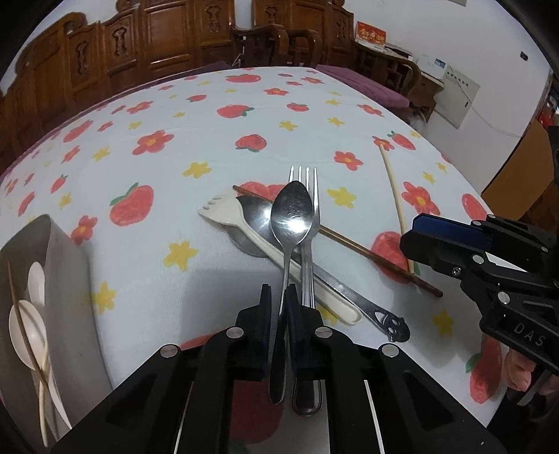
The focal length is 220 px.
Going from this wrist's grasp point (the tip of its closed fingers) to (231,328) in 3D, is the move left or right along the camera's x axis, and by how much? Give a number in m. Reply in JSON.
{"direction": "left", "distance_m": 0.019}

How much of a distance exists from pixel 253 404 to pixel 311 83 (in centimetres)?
53.4

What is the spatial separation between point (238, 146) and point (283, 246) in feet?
0.468

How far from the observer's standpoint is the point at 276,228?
0.138 m

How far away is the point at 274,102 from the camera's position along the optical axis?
29.7 cm

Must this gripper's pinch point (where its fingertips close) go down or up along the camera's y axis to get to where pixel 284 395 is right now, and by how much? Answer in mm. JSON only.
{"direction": "down", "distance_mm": 59}

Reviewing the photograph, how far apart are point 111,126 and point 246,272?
35.2cm

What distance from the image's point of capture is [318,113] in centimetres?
29.1

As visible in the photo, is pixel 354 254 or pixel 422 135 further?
pixel 422 135

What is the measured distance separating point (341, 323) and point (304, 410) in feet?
0.206

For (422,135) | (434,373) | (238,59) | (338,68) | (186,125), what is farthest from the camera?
(422,135)

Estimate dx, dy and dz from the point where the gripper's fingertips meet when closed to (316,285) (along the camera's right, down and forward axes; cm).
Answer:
(2.5, -0.2, 1.1)

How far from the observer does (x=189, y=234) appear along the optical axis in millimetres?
154

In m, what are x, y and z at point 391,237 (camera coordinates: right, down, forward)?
(0.100, 0.000, 0.174)

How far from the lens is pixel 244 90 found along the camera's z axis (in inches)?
12.73

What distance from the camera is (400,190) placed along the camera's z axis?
0.693 ft

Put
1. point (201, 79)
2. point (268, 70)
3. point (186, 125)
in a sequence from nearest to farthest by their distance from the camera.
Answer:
1. point (186, 125)
2. point (201, 79)
3. point (268, 70)

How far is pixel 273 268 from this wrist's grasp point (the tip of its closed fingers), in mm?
22

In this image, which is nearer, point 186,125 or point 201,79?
point 186,125

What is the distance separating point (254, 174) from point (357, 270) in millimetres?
126

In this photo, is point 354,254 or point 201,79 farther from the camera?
point 201,79

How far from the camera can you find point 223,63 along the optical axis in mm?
786

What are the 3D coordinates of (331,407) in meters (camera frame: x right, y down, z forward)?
(0.015, 0.049, 0.046)

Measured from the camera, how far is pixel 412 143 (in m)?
0.290

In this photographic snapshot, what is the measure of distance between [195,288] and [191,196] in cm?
8.4

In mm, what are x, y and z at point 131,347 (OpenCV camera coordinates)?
(-98, 73, 103)

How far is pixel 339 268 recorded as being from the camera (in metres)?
0.153
